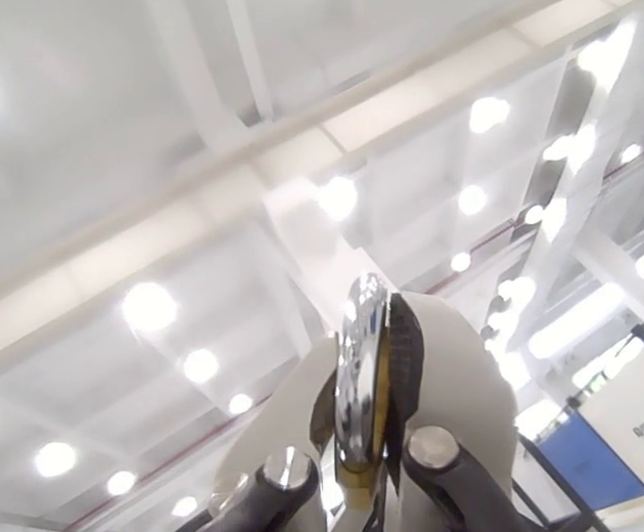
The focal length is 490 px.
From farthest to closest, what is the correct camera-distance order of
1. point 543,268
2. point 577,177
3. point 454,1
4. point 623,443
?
point 543,268 → point 577,177 → point 454,1 → point 623,443

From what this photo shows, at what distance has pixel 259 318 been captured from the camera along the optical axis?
4963mm

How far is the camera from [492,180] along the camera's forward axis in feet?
16.803

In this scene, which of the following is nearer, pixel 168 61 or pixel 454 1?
pixel 168 61

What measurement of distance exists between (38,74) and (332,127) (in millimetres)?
1848

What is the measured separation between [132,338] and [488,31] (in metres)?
3.863

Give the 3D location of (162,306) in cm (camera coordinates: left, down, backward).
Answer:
(131.6, 34.8, -427.5)

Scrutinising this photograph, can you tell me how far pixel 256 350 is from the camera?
17.252 ft

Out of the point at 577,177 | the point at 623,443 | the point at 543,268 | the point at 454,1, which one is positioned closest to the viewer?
the point at 623,443

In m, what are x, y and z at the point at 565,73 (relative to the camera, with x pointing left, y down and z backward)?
(-2.353, -1.866, -4.765)

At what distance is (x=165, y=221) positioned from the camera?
3.628 meters

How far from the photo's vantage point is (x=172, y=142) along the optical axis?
12.492 ft

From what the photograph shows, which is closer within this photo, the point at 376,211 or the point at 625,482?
the point at 625,482

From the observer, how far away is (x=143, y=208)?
3.672 m

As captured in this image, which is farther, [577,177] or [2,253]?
[577,177]

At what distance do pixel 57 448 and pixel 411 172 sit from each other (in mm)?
4273

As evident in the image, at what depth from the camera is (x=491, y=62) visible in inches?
152.20

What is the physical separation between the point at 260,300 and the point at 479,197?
2.523 meters

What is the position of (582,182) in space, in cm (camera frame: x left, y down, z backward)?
(-282.2, -92.0, -520.6)

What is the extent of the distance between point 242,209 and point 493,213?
10.240 feet

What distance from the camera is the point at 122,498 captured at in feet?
19.040

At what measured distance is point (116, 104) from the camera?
137.38 inches

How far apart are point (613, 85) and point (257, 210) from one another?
344.9 cm
